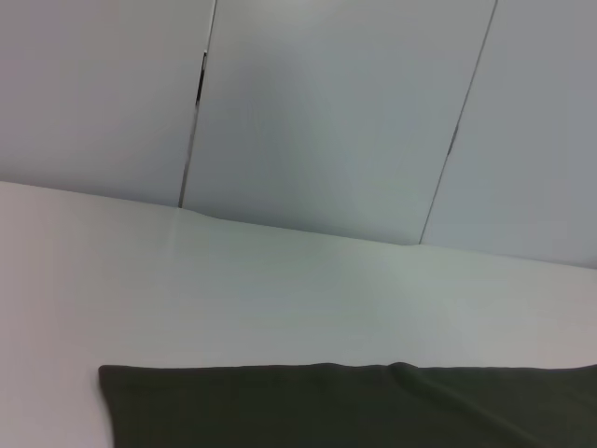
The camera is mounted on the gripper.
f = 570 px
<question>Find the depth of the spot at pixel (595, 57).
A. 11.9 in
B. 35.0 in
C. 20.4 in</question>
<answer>B.</answer>
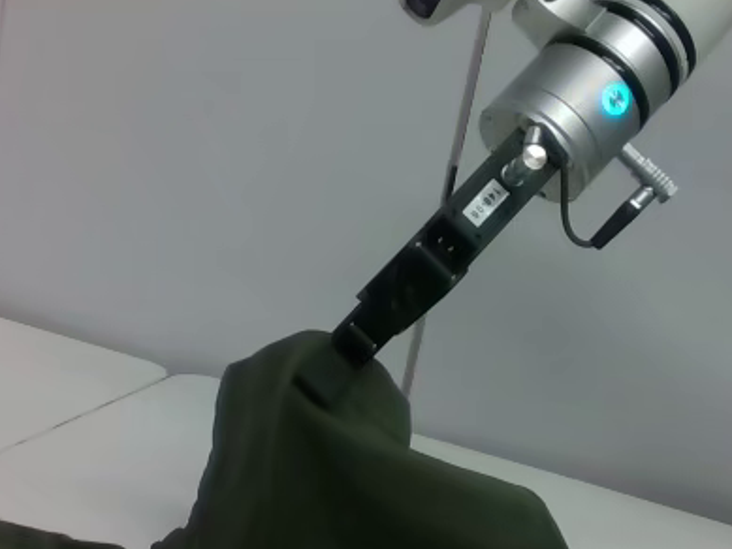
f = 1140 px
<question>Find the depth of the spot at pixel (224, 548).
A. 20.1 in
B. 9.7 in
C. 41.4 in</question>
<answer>A.</answer>
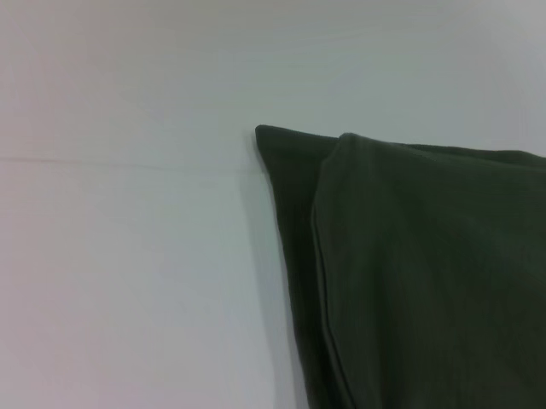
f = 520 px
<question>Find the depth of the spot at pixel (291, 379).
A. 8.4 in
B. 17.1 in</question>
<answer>A.</answer>
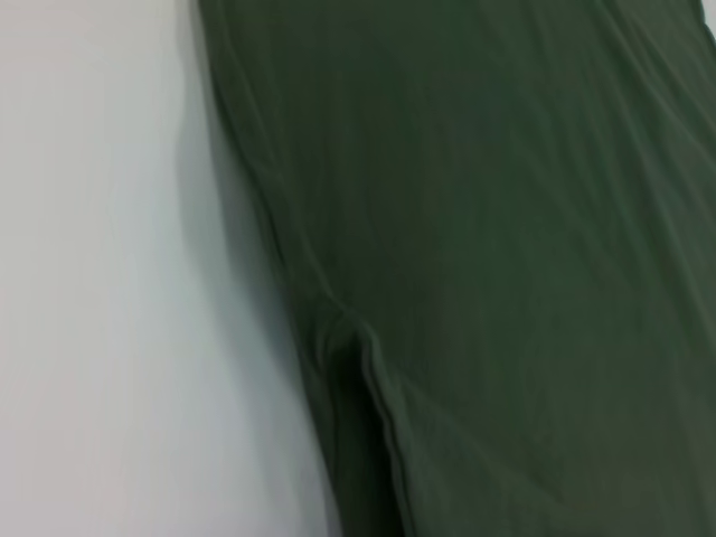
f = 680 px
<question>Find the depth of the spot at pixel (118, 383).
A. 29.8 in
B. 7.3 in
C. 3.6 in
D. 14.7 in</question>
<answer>B.</answer>
